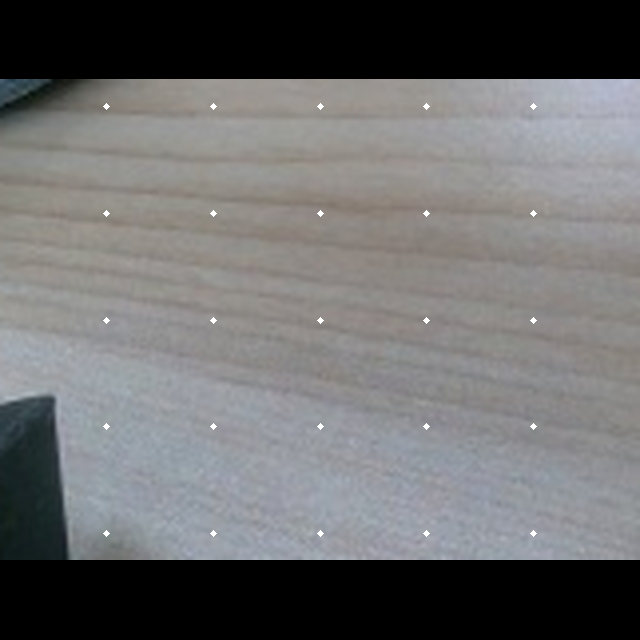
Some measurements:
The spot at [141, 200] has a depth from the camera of 0.136 metres.
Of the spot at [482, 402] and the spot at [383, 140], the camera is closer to the spot at [482, 402].
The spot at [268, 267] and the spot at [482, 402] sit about 0.037 metres from each other.
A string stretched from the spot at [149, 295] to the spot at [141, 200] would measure 0.018 metres.
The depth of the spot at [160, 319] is 0.123 metres.
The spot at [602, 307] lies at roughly 0.121 metres from the camera.
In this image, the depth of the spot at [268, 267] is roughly 0.127 metres.
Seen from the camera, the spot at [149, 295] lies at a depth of 0.126 metres.
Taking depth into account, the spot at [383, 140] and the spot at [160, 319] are 0.047 metres apart.
